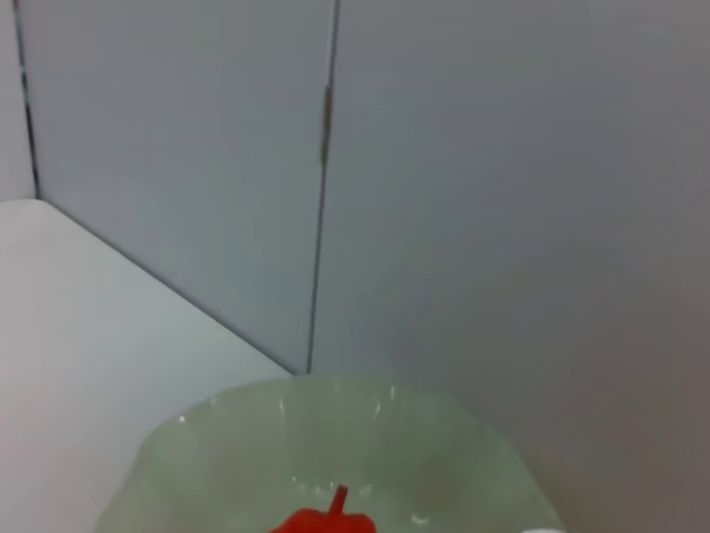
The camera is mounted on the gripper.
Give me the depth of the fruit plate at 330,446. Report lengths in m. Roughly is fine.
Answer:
About 0.43 m
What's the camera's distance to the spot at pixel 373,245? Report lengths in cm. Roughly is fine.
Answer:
About 44 cm
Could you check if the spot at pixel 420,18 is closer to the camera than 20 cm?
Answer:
No
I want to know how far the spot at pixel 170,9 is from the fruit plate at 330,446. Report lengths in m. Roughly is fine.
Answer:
About 0.31 m
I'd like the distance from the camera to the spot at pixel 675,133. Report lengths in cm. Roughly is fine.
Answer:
About 30 cm
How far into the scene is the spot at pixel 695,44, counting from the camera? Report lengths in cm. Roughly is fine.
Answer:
About 28 cm
